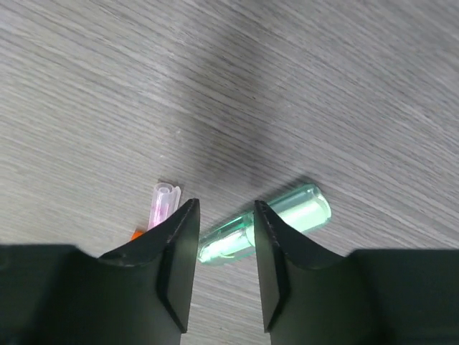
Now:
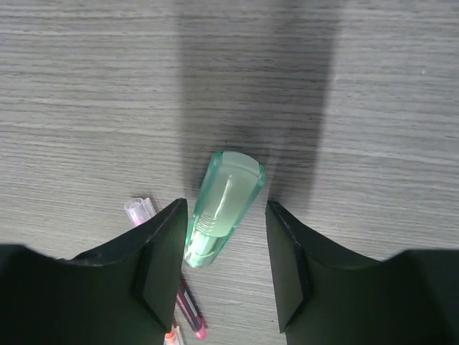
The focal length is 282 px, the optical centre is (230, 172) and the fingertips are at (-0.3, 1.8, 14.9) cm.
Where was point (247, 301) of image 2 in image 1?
[209, 307]
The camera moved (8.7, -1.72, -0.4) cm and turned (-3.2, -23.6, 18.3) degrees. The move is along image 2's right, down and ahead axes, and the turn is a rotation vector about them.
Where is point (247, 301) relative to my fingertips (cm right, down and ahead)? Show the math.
Same point in image 1: (209, 307)
Lens distortion: small
Without the rotation = (209, 307) rotated by (3.2, 23.6, -18.3) degrees = (371, 279)
Disparity in x = 371 − 247 = 124 px
Pixels from centre = 371 − 230 = 141 px
Depth = (focal length × move right − pixels from centre × move ahead) ÷ disparity = (282 × 8.7 − 141 × (-0.4)) ÷ 124 = (2453.4 − (-56.4)) ÷ 124 = 2509.8 ÷ 124 = 20.2 cm
Right of the camera = (x − centre x) × depth ÷ focal length = (247 − 230) × 20.2 ÷ 282 = 1.2 cm
Down from the camera = (y − centre y) × depth ÷ focal length = (301 − 172) × 20.2 ÷ 282 = 9.2 cm
Offset = (right, down, depth) − fingertips = (1.2, 9.2, 20.2) − (-0.3, 1.8, 14.9) = (1.5, 7.4, 5.3) cm
Would closing now pinch that exact spot? no
